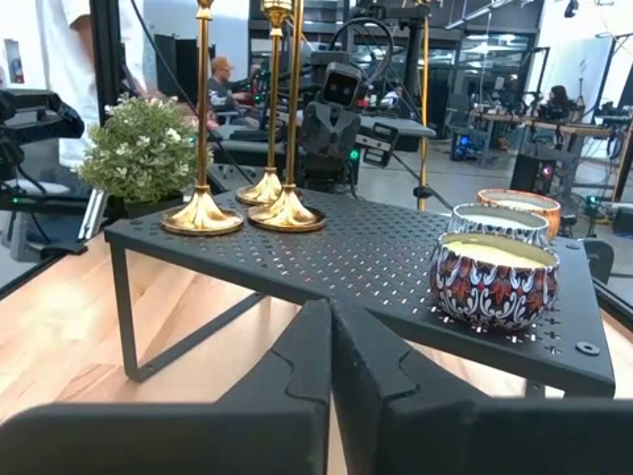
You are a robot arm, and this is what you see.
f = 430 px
Prompt: dist the spot at [251, 165] to the spot at [619, 214]? Use m.
Response: 3.64

Prompt: Is the spot at [132, 87] in excess of 0.4 metres from the lens? (Y/N)
Response: Y

Prompt: What is the distance between the camera and the spot at [193, 368]? Use m.
Response: 0.38

Prompt: Compared with the spot at [251, 165], is the spot at [467, 126] closer to the camera? (Y/N)
Response: N

Prompt: How far is the spot at [619, 214] from me, looking through this camera? Use m.
Response: 3.71

